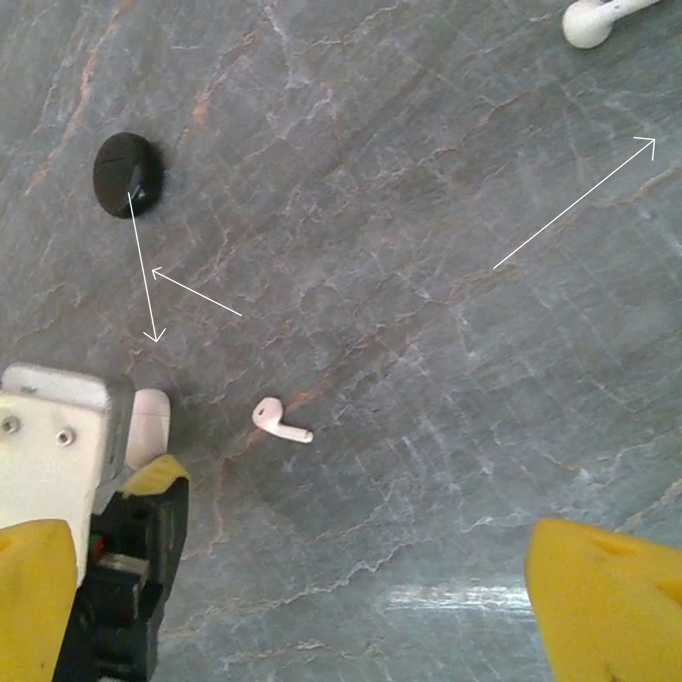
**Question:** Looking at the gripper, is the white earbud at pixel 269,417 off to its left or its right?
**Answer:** left

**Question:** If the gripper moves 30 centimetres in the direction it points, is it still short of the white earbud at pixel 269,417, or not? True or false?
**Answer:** false

